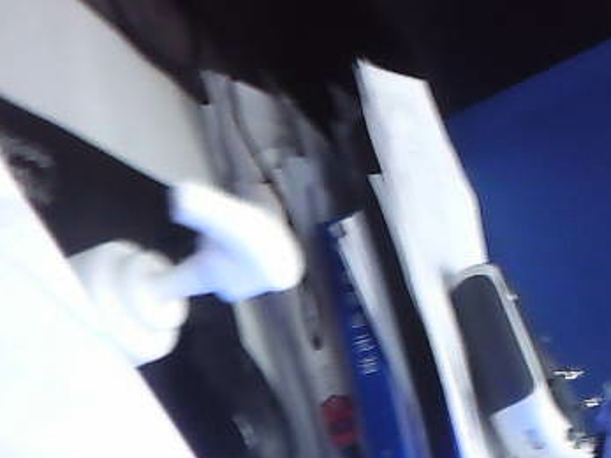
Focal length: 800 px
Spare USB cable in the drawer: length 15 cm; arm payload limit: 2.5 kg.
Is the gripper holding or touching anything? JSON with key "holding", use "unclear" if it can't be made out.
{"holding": "unclear"}
Find the depth of the spot at x=590, y=388.
Around 70.9 centimeters.
Which of the spot at x=199, y=7 and the spot at x=199, y=413 is at the front, depth-wise?
Looks like the spot at x=199, y=413.
From where the camera stands, is the spot at x=483, y=317 or the spot at x=196, y=265 closer?
The spot at x=196, y=265 is closer to the camera.
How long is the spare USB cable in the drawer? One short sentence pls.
The spare USB cable is 15 cm long.
How far is the spot at x=196, y=265 to the spot at x=590, y=388?
About 61.8 centimeters apart.
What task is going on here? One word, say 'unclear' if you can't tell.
Unclear
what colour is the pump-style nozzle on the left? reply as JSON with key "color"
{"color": "white"}
